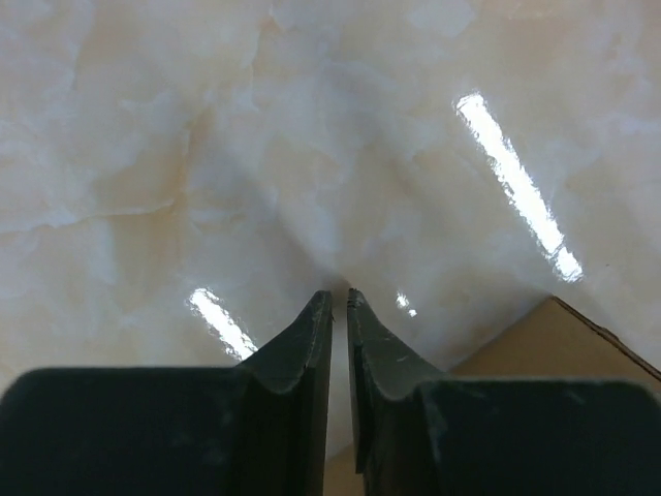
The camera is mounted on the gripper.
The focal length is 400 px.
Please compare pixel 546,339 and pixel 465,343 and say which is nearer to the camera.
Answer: Pixel 546,339.
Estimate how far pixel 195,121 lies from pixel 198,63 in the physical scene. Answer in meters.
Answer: Approximately 0.018 m.
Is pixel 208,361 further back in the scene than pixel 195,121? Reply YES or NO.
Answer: YES.
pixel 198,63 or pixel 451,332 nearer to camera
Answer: Pixel 198,63.
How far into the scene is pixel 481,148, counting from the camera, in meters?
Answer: Approximately 0.138 m.
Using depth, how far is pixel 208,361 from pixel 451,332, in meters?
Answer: Approximately 0.097 m.
